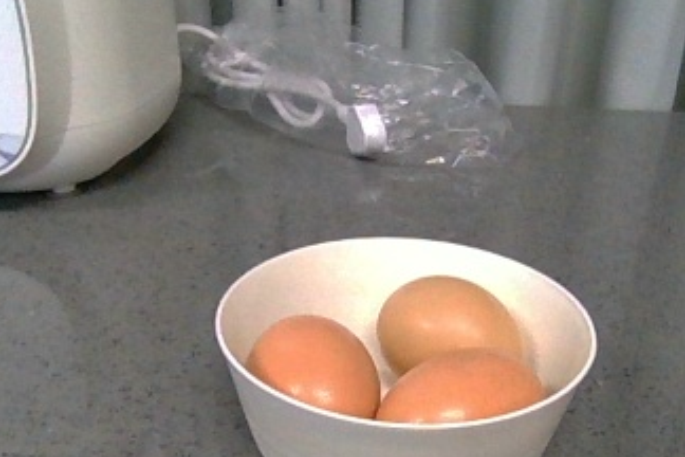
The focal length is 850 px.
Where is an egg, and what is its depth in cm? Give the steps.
Location: (309, 356)
Opposite edges: (260, 334), (379, 389)
Apparent size = √((379 - 260)² + (389 - 334)²) = 131 px
Real size ≈ 4.3 cm
Depth = focal length · real size / apparent size = 850 · 4.3 / 131 = 27.9 cm
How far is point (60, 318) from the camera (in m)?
0.354
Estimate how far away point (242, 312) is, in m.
0.274
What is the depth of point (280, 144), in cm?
56.1
